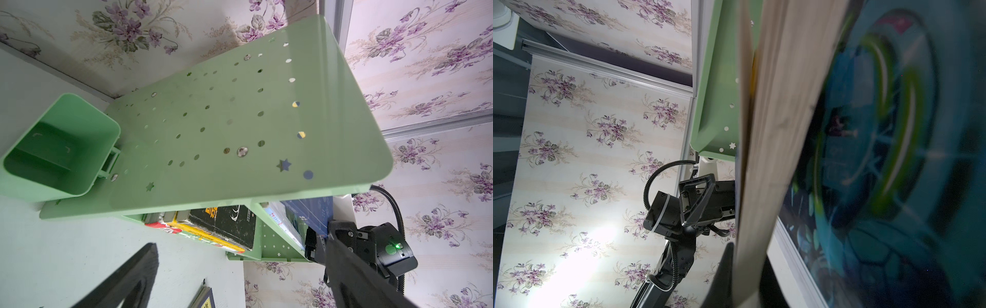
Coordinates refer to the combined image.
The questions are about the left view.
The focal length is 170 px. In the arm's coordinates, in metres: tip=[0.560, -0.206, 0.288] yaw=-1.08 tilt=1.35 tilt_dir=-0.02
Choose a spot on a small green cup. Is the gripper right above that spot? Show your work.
Small green cup: at (53, 149)
Spot straight below the gripper: (11, 262)
Offset right in the image ≈ -0.024 m, after correcting for the viewing angle (in raw pixels, the point is right of the landing spot)
Offset up in the image ≈ 0.118 m
Image right, in the arm's axes = (cos(yaw), sin(yaw)) = (cos(-1.08), sin(-1.08)) = (0.471, -0.882)
Image up, in the arm's axes = (-sin(yaw), cos(yaw)) = (0.882, 0.471)
Move = offset right × image right + offset up × image up = -0.024 × (0.471, -0.882) + 0.118 × (0.882, 0.471) = (0.093, 0.077) m
Target = tip + move = (0.560, -0.206) + (0.093, 0.077) = (0.653, -0.129) m
Distance to move = √(0.093² + 0.077²) = 0.121 m
Lined up (within 0.02 m)? 0.121 ≥ 0.02, so no
